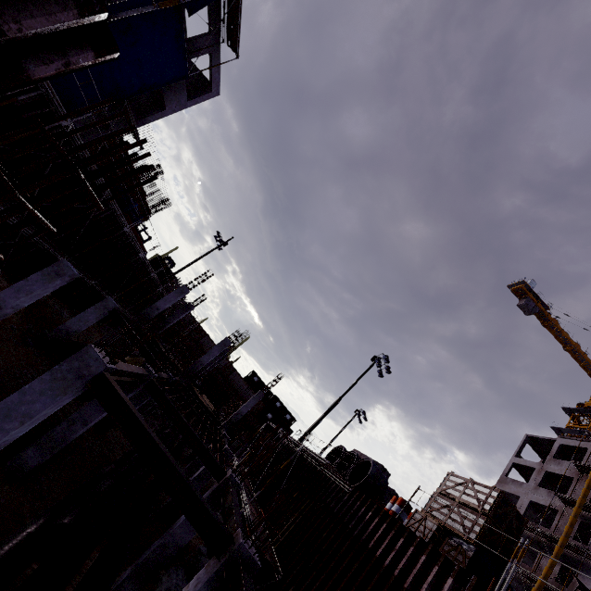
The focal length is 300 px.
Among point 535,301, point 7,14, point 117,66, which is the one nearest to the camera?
point 7,14

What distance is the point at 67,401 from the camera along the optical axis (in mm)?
6167

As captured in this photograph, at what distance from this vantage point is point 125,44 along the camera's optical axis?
14682 millimetres

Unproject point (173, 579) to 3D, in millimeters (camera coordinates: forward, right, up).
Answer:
(8706, -3588, -8345)

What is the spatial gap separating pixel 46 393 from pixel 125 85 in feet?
58.0

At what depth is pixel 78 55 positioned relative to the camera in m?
4.03

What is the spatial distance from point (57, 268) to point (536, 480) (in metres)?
47.5

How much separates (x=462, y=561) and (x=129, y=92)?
2501cm

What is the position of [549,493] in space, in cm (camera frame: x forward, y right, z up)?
(3121, 2672, -2081)

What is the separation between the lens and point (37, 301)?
1749cm

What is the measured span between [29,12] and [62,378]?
18.7ft

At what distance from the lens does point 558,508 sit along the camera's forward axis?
29.5 m

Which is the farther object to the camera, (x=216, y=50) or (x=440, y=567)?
(x=216, y=50)

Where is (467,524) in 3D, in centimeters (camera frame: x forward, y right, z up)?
(897, 519, -694)

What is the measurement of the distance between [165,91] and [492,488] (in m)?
27.2

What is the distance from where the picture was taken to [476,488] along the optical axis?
9.75 metres

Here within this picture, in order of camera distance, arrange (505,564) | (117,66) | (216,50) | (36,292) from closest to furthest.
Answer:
1. (505,564)
2. (36,292)
3. (117,66)
4. (216,50)

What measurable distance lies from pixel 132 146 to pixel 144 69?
760 inches

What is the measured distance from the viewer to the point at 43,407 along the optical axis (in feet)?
18.6

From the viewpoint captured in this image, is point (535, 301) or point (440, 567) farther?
point (535, 301)

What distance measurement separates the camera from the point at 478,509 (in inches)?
354

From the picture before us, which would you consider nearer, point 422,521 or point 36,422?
point 36,422

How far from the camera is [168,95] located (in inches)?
811
